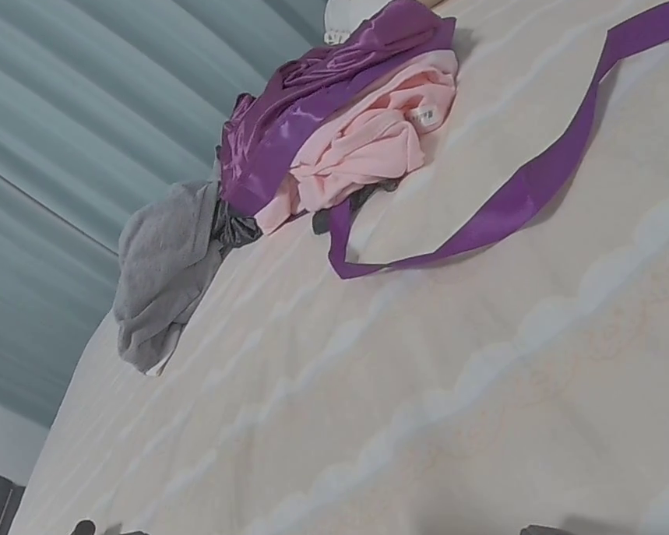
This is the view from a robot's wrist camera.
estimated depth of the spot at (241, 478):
8 inches.
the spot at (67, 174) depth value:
59 inches.
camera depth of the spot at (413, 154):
10 inches.
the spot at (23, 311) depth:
69 inches.
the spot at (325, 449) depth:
7 inches.
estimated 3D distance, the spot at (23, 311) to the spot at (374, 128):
88 inches.
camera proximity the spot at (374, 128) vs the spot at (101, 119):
The spot at (374, 128).
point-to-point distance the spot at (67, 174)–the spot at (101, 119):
11 inches.
